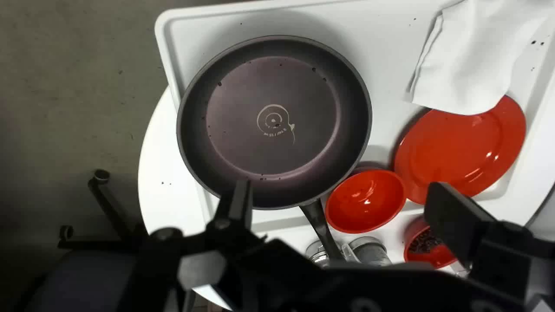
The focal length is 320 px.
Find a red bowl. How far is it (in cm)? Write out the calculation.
Location: (366, 201)
Opposite edges: (328, 220), (402, 183)
Apparent size = sqrt((402 - 328)**2 + (220 - 183)**2) = 83 px
True size ~ 16.1 cm
Distance from the camera = focal length * true size / apparent size = 320 * 16.1 / 83 = 62.1 cm
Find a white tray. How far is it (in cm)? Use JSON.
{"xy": [392, 39], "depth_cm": 51.4}
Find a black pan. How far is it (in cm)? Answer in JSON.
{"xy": [273, 125], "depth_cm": 56.4}
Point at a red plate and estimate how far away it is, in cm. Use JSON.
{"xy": [459, 149], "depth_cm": 64.2}
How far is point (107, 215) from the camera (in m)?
1.42
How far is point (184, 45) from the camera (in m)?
0.48
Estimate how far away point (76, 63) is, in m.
1.17
